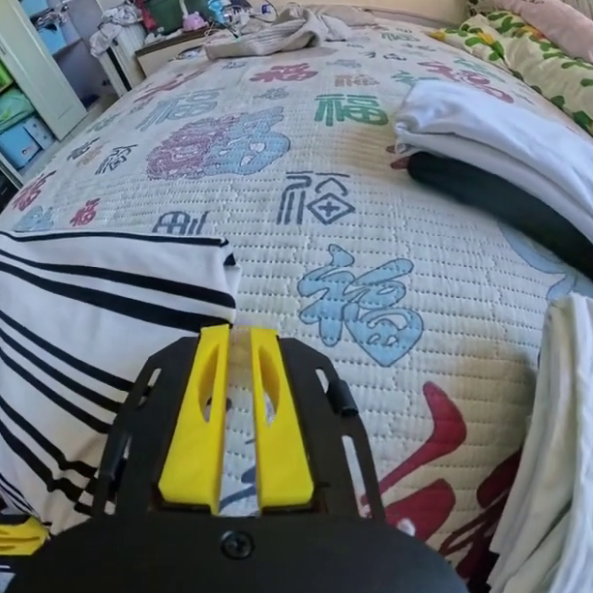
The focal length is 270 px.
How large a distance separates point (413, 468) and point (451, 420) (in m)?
0.045

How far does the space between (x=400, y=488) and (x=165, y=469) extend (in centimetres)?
17.0

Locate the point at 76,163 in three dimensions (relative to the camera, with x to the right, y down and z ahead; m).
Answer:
(-0.463, -0.321, 0.439)

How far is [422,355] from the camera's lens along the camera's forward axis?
198 millimetres

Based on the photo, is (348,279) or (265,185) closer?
(348,279)

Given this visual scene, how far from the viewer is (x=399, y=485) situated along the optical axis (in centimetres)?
15.4

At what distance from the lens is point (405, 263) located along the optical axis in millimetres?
236

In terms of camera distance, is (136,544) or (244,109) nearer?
(136,544)

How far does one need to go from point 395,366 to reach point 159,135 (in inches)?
20.48

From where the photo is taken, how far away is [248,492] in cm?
15.2

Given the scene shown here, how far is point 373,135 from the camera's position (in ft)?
1.128

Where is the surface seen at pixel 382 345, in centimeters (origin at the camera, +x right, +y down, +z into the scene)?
(6.7, 3.6, 20.2)

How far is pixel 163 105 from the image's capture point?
20.04 inches

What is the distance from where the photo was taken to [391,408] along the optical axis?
0.179 metres

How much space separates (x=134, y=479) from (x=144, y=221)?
1.069 feet

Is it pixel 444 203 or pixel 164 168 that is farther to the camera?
pixel 164 168

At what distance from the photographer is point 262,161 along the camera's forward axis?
1.074ft

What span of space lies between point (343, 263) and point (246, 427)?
15.7cm

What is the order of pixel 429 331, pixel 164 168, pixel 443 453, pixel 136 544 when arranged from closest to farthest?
pixel 136 544, pixel 443 453, pixel 429 331, pixel 164 168

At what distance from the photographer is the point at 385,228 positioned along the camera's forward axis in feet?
0.845

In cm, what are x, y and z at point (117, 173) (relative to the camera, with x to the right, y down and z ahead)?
(-28.6, -22.0, 36.9)

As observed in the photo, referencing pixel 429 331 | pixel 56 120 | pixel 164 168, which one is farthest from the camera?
pixel 56 120
